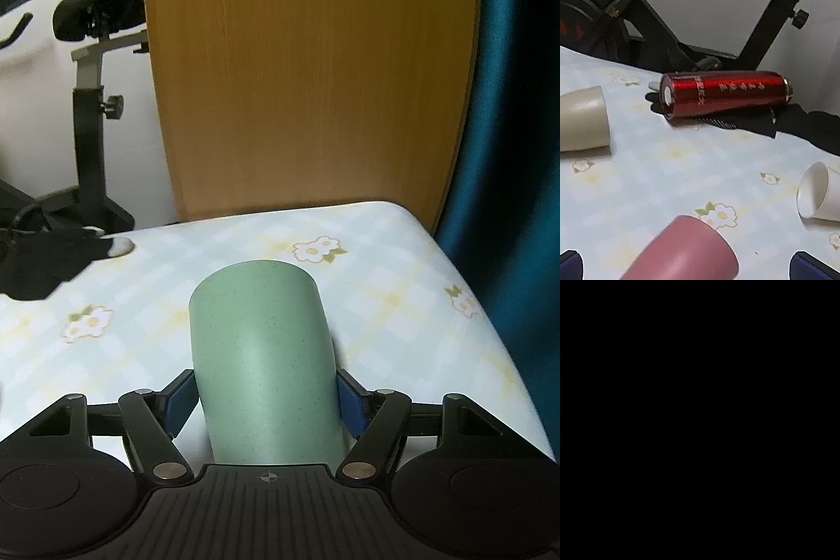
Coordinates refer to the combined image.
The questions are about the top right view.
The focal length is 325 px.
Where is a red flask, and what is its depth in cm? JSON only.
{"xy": [722, 95], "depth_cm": 42.5}
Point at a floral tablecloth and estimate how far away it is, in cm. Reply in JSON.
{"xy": [648, 179], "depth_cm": 36.1}
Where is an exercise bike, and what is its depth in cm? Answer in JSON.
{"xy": [613, 6], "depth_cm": 78.1}
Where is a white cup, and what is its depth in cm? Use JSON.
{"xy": [830, 199], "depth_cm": 32.2}
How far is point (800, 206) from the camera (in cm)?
37.0
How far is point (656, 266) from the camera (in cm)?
22.5
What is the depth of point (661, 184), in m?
0.360
